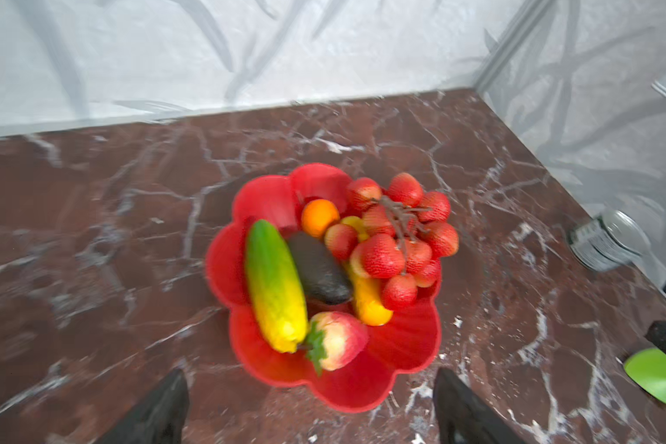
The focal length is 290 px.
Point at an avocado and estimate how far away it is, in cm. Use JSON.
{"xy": [324, 280], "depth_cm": 30.8}
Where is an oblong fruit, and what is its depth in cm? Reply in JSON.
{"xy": [275, 291], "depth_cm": 28.1}
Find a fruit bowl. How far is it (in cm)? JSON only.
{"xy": [403, 347], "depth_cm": 30.6}
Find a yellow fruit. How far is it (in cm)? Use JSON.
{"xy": [321, 215], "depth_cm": 35.1}
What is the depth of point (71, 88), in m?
0.38
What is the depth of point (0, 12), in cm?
29.9
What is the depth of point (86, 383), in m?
0.26
